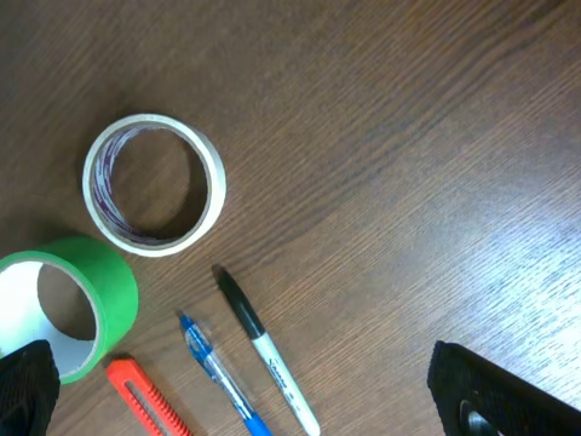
**If this photo were printed across a two-page spread, which page would the blue plastic pen at [203, 353] be on, left or right?**
left

**To measure how far the red cutter at [142, 395] is from the gripper, holding the tape's zero end at the gripper, which way would the tape run as seen from the camera, left or right?**
left

**Counting pixel columns from the left edge, does the red cutter at [142, 395] come before the middle column?**
yes

**Swinging the camera left or right: which one points it more away from the blue plastic pen at [203, 353]?**
right

